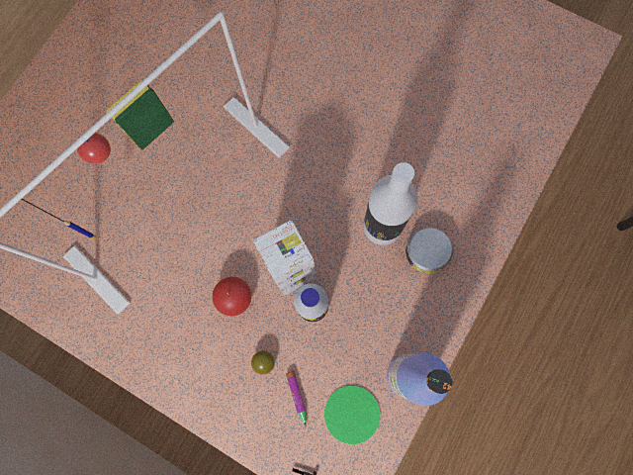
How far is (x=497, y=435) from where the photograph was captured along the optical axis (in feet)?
5.119

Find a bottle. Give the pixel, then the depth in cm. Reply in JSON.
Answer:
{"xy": [312, 303], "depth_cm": 85.8}

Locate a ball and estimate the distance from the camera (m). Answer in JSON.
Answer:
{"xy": [95, 149], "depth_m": 0.715}

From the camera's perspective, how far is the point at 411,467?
5.073 ft

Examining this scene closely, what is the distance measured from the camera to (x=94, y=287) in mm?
1020

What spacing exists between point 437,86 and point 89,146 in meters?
0.705

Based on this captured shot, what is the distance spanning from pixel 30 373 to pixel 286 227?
3.892ft

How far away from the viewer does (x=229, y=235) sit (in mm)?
1050

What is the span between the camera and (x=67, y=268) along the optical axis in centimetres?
90.9

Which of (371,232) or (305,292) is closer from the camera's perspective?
(305,292)

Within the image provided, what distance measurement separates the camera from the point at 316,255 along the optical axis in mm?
1036

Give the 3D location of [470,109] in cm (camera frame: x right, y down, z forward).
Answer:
(31.3, -26.1, 109.8)

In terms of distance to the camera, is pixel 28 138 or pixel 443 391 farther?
pixel 28 138

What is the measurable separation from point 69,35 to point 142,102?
563 mm

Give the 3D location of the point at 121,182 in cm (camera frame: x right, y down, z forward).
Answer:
(-39.1, -11.0, 107.9)

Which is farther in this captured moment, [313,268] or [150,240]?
[150,240]

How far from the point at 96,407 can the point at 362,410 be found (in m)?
0.994

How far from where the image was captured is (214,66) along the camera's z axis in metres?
1.133

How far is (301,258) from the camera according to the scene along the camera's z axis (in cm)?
82.8
